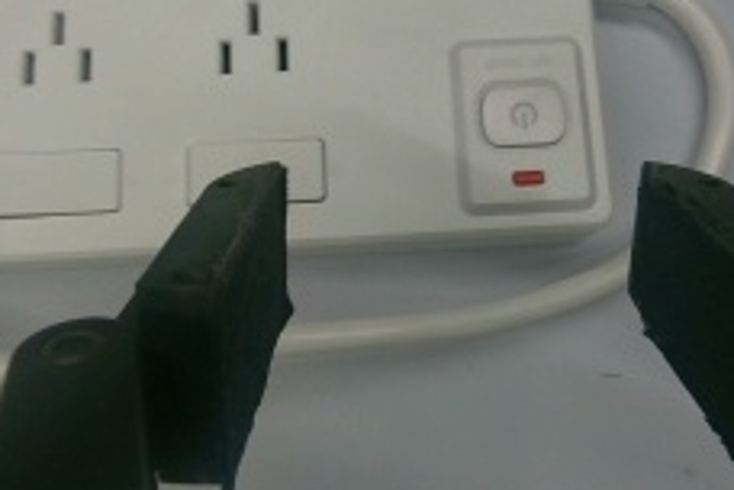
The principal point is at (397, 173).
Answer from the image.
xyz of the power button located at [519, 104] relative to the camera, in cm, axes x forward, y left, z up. (15.1, -2.6, 1.5)
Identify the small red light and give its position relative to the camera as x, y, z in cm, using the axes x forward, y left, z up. (14.8, -2.8, -0.1)
